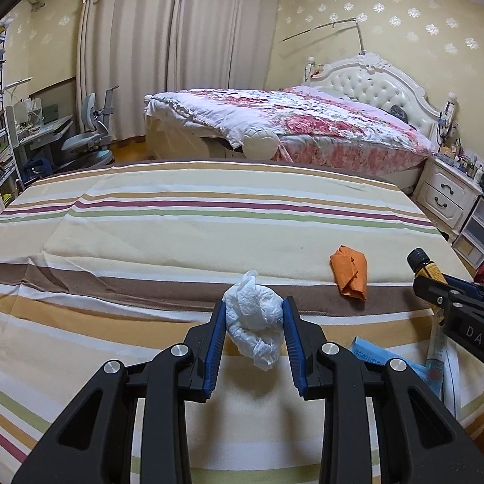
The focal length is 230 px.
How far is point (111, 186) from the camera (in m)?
0.277
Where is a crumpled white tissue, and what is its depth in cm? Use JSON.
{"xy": [254, 317], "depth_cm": 10.8}
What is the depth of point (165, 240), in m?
0.205
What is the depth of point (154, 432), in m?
0.039
